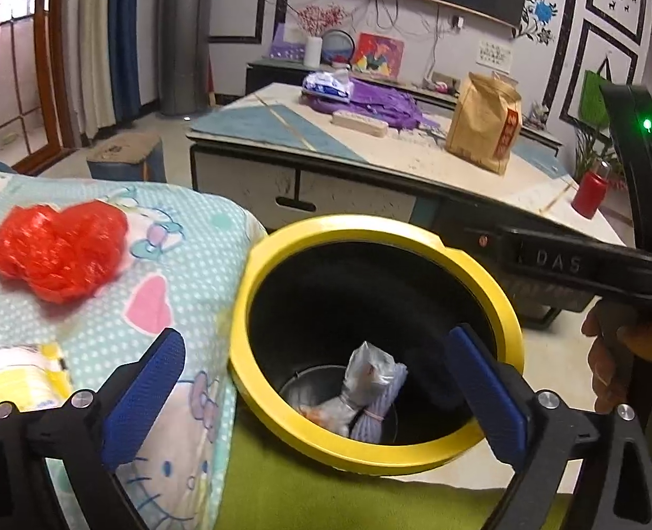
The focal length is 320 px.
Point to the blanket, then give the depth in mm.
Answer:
[186, 247], 203 mm

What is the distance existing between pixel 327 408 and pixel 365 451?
24.0cm

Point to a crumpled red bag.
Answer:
(60,249)

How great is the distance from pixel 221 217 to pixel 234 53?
233.7 centimetres

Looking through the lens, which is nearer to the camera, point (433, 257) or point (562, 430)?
point (562, 430)

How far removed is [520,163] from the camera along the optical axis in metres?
0.929

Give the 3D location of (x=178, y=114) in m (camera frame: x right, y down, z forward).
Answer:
(-1.050, -1.063, 1.959)

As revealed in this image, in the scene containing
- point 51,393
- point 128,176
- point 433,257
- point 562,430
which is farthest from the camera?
point 128,176

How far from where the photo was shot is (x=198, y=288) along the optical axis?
0.598ft

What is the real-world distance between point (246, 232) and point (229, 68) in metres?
2.368

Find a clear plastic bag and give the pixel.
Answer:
(368, 373)

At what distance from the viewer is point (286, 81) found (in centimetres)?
164.4

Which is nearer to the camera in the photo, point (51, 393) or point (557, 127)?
point (51, 393)

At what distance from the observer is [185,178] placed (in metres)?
1.362

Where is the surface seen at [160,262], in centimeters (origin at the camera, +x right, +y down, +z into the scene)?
(-10.3, 0.0, 18.4)

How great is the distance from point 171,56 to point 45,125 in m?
0.969

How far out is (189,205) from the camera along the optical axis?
247 mm

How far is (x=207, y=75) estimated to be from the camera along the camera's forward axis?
1957 millimetres

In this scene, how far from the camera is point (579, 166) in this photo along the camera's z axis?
5.332ft

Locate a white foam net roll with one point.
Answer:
(378, 418)

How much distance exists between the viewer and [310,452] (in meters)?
0.180
